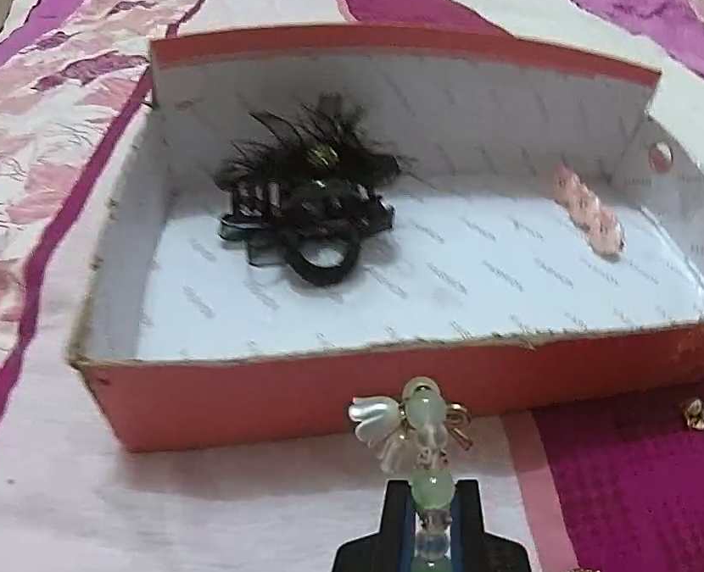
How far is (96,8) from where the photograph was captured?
724mm

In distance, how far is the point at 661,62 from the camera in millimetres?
564

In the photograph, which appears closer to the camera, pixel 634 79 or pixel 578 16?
pixel 634 79

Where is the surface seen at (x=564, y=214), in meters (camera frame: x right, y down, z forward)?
(0.114, -0.042, 0.267)

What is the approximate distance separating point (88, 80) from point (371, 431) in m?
0.453

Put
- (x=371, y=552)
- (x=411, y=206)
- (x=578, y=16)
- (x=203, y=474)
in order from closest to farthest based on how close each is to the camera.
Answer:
(x=371, y=552) < (x=203, y=474) < (x=411, y=206) < (x=578, y=16)

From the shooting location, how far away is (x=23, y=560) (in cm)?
12.8

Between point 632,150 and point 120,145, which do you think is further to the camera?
point 120,145

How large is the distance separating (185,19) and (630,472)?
2.223ft

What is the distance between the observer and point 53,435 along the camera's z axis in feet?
0.539

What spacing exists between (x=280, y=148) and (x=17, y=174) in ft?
0.643

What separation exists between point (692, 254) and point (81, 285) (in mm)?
310

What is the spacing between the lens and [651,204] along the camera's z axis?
0.273 m

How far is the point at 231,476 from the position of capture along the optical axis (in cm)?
15.5

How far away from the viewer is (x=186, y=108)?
242mm

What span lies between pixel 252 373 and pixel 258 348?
0.057 m

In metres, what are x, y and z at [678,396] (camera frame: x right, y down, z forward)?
(0.132, 0.042, 0.179)

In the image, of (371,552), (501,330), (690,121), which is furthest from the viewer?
(690,121)

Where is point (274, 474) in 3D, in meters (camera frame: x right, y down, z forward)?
(-0.026, 0.059, 0.156)

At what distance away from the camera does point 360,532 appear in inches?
5.59

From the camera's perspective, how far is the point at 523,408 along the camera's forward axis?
172mm

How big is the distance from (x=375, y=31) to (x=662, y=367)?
0.195 metres

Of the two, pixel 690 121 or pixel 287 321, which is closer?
pixel 287 321
